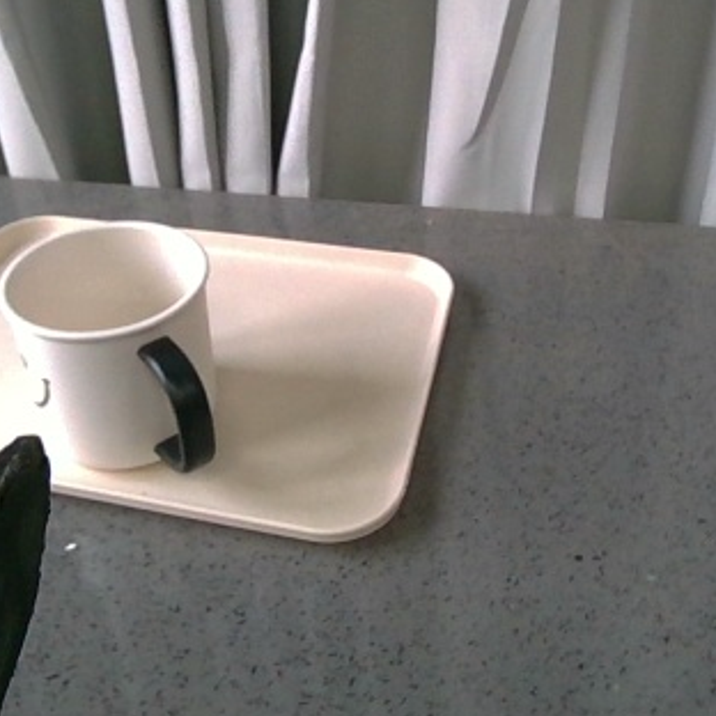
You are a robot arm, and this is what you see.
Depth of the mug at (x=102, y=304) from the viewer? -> ~457 mm
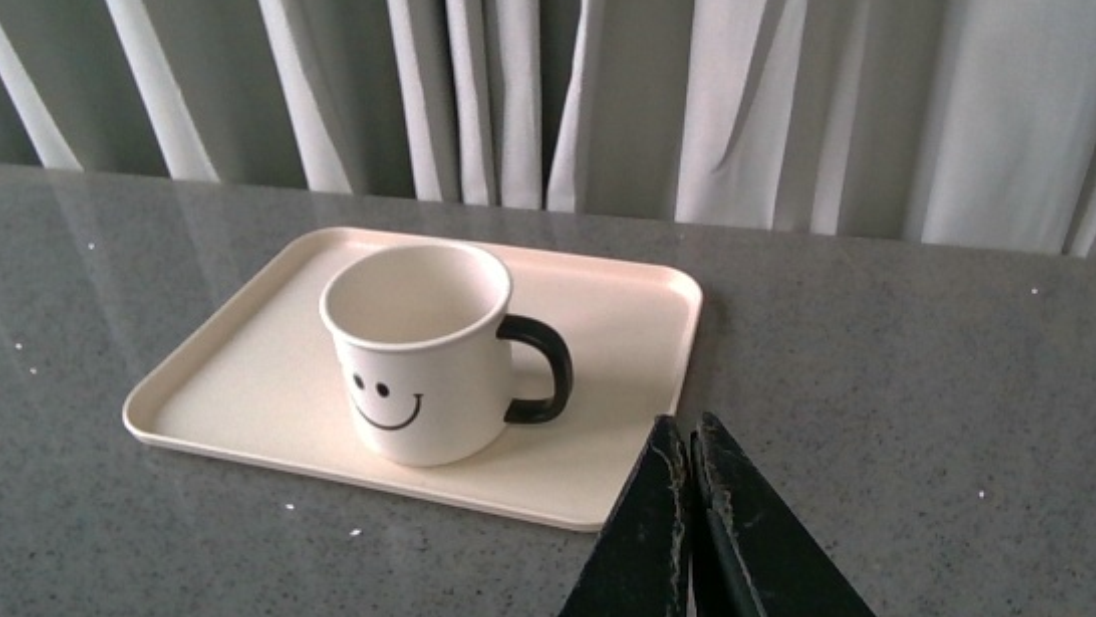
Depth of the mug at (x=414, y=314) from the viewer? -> ~452 mm
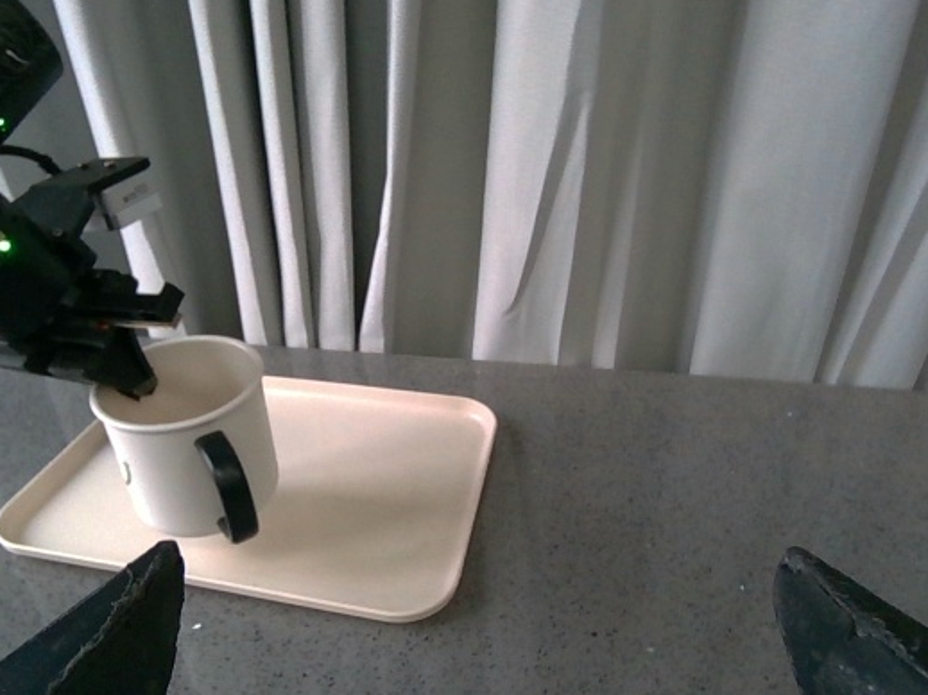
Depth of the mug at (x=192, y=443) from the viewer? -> ~369 mm
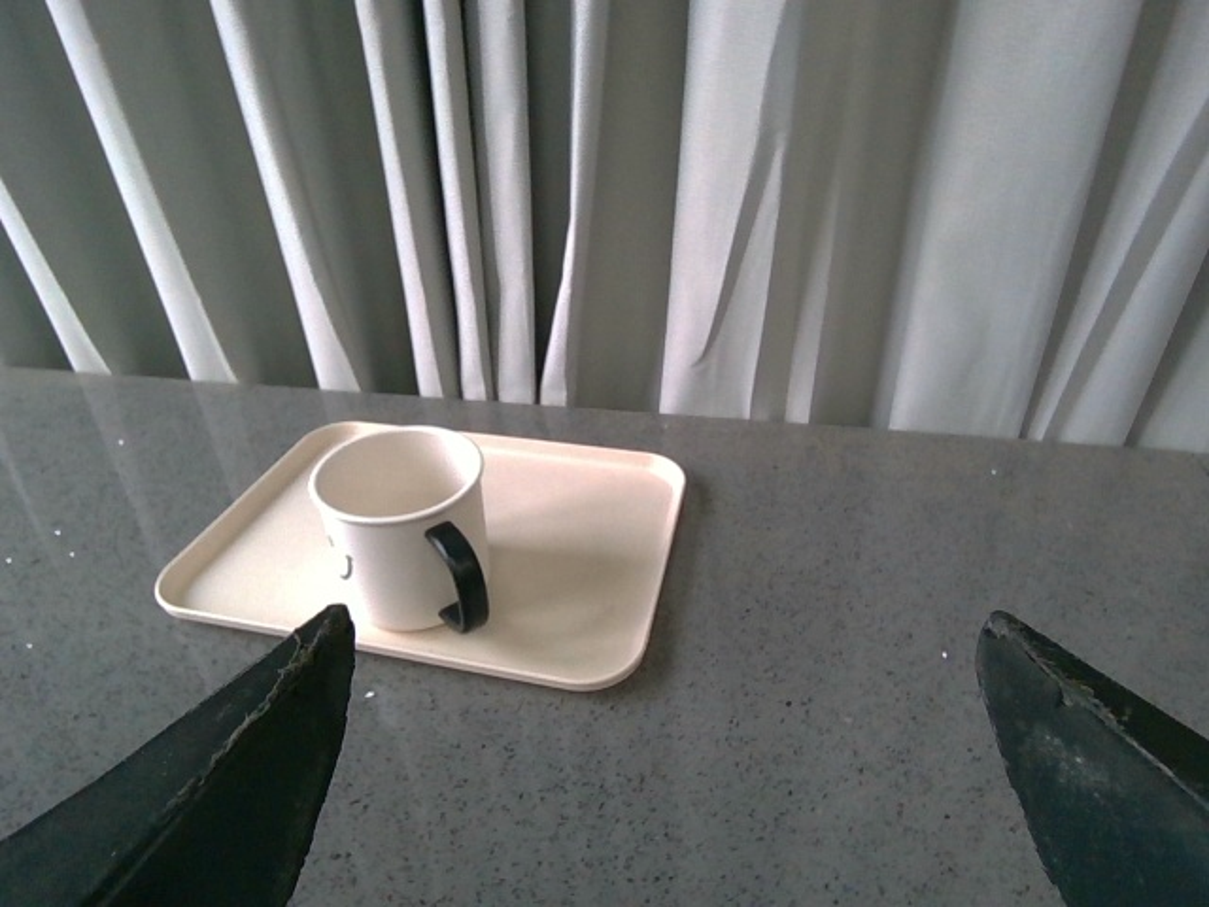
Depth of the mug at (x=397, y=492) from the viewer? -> ~458 mm
